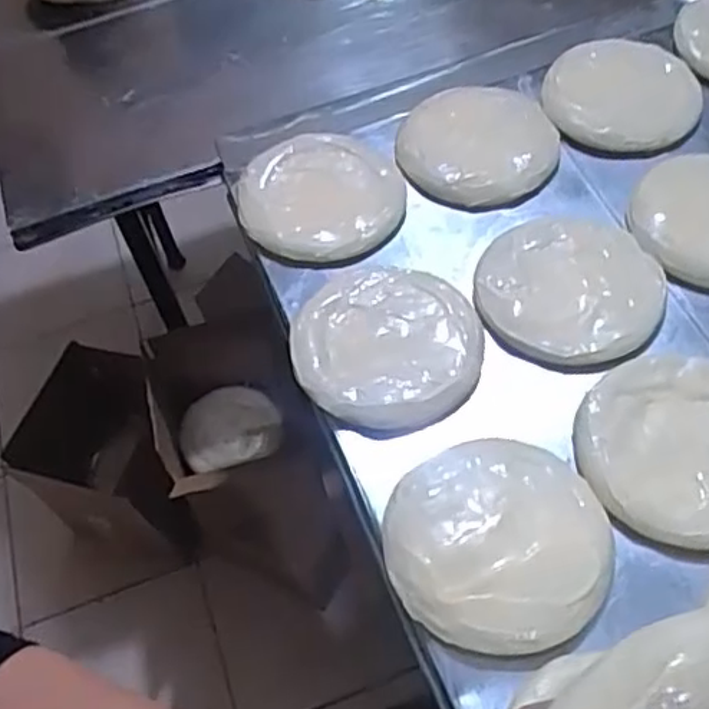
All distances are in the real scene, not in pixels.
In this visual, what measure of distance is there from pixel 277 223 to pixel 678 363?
1.159ft

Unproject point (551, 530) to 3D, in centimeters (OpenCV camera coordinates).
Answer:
(12.7, 11.3, 51.2)

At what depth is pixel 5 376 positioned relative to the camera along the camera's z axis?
171.4cm

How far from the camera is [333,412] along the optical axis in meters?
0.600

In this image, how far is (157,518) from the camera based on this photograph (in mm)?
1172

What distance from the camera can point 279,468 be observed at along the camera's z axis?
106.4 centimetres

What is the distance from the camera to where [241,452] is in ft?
3.704

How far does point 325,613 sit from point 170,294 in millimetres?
572

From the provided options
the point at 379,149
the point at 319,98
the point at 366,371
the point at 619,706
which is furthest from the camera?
the point at 319,98

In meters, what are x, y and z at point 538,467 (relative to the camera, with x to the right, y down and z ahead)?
(0.129, 0.078, 0.553)

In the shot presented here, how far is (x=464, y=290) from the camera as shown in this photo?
0.673 m

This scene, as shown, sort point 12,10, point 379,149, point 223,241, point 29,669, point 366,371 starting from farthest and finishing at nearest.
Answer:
1. point 223,241
2. point 12,10
3. point 379,149
4. point 366,371
5. point 29,669

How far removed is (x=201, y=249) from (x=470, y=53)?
100.6cm

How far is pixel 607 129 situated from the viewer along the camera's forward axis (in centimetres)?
73.1

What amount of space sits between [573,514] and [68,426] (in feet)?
3.135

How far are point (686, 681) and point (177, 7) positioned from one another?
1057mm

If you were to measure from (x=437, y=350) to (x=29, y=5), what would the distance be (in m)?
0.933

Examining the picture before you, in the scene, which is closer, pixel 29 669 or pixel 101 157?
pixel 29 669

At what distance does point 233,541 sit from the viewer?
4.057ft

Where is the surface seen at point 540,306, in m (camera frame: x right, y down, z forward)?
(0.148, -0.038, 0.629)

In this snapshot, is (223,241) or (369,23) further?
(223,241)

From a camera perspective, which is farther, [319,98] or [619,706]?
[319,98]

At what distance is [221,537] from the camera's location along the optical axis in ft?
4.164
